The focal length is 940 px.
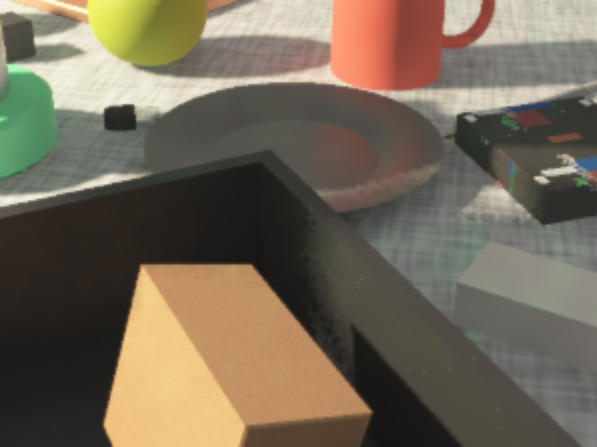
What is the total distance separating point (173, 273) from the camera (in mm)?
321

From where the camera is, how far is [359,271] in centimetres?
33.3

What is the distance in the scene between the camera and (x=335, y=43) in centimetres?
65.7

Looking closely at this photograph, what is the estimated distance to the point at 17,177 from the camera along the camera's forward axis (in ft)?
1.761

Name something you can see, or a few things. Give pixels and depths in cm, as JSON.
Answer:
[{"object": "plug", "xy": [129, 117], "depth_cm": 58.2}, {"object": "box", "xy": [569, 159], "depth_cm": 51.5}, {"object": "mug", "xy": [397, 11], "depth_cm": 61.8}]

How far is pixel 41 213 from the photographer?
1.179 ft

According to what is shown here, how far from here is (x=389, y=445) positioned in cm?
34.3
